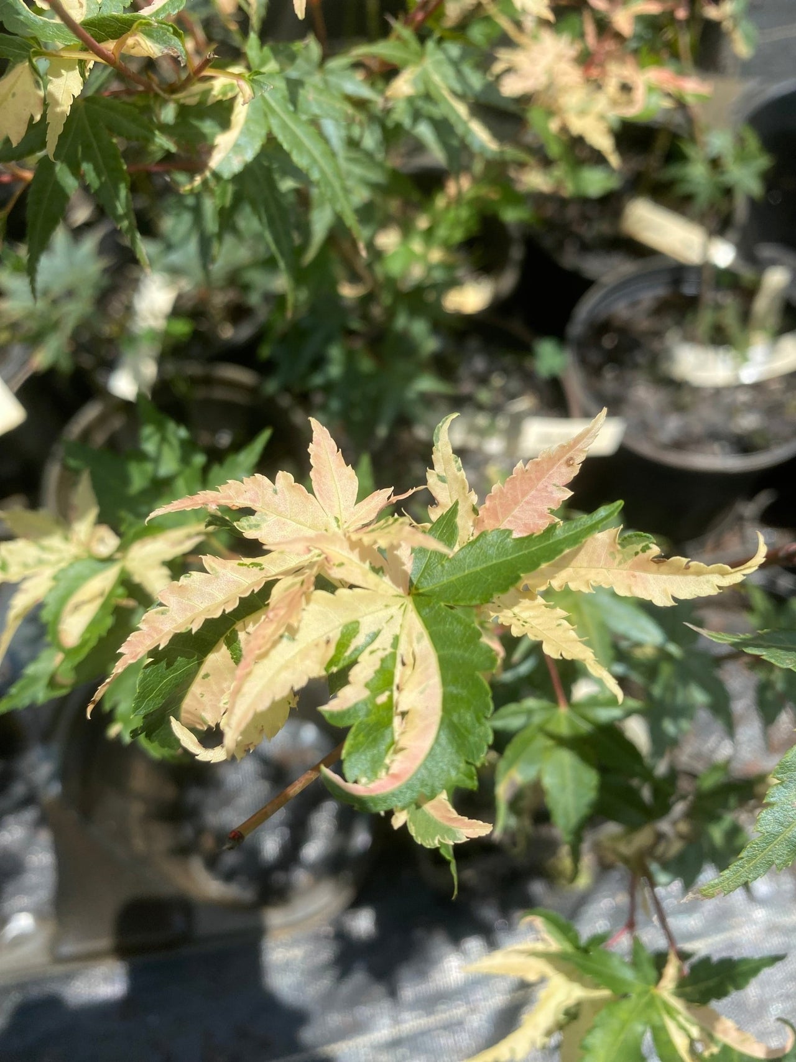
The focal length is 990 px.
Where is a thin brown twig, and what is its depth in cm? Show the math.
Pixel: (280, 800)
Edge pixels: (224, 848), (344, 743)
Size in the image = √((344 - 224)² + (848 - 743)²) = 159 px
Real size ≈ 3.2 cm
Distance from the camera = focal length · real size / size in the image = 990 · 3.2 / 159 = 19.9 cm
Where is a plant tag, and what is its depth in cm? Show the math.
Pixel: (674, 235)
Edge pixels: (623, 213), (734, 260)
Size in the image = √((734 - 623)² + (260 - 213)²) = 121 px
Real size ≈ 7.2 cm
Distance from the camera = focal length · real size / size in the image = 990 · 7.2 / 121 = 58.9 cm
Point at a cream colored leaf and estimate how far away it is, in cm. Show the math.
Pixel: (638, 570)
Edge pixels: (532, 572), (759, 566)
Size in the image = √((759 - 532)² + (572 - 566)²) = 227 px
Real size ≈ 4.8 cm
Distance from the camera = focal length · real size / size in the image = 990 · 4.8 / 227 = 20.9 cm
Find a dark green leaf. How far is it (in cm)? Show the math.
Pixel: (504, 558)
Edge pixels: (417, 593), (621, 506)
Size in the image = √((621 - 417)² + (593 - 506)²) = 222 px
Real size ≈ 4.6 cm
Distance from the camera = focal length · real size / size in the image = 990 · 4.6 / 222 = 20.5 cm
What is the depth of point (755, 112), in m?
0.587
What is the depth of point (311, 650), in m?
0.197
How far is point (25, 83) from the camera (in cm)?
24.0
